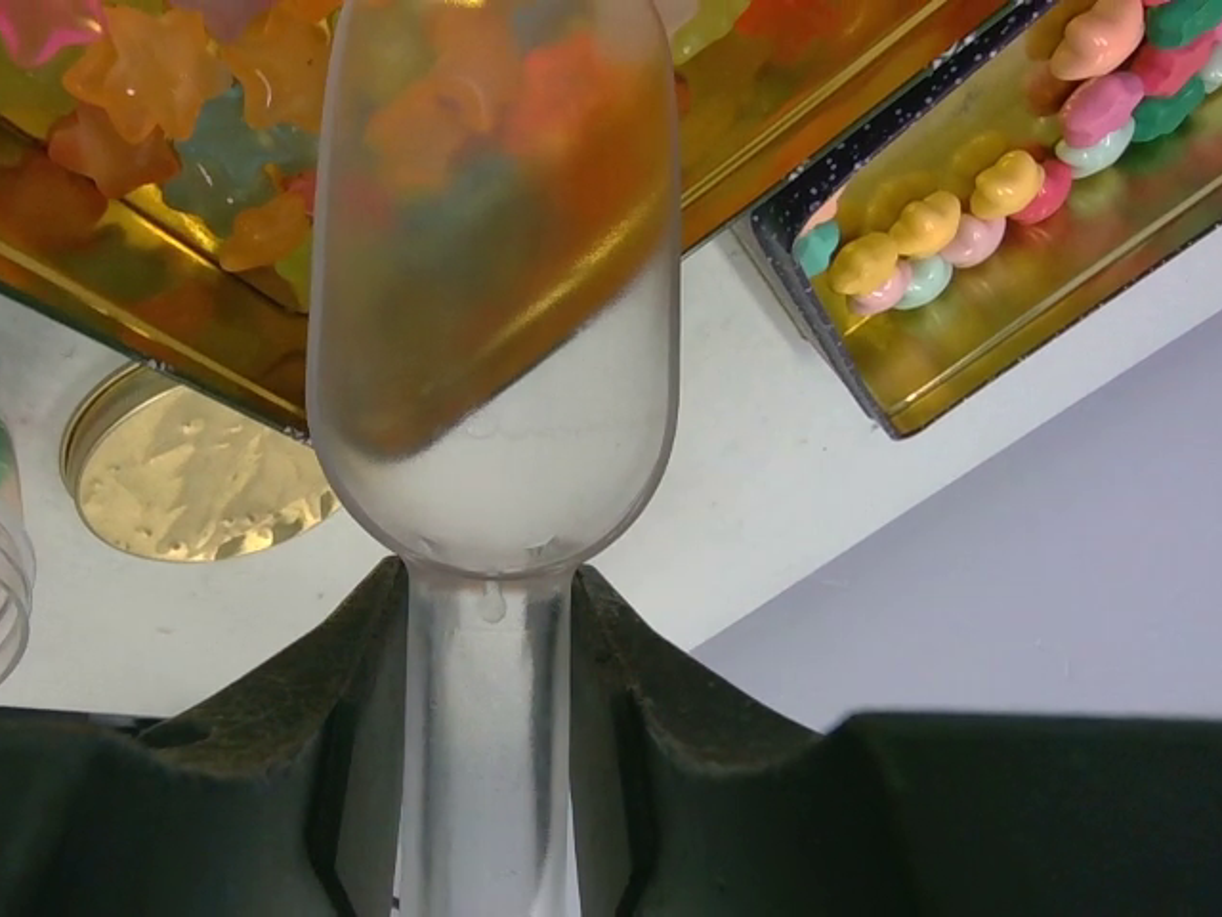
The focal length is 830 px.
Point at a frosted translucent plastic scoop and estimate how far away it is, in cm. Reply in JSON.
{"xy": [497, 205], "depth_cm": 11.8}
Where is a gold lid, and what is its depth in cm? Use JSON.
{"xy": [199, 488], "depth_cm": 22.5}
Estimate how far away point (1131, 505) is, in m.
0.545
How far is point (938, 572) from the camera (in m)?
0.586
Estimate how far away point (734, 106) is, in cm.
17.6
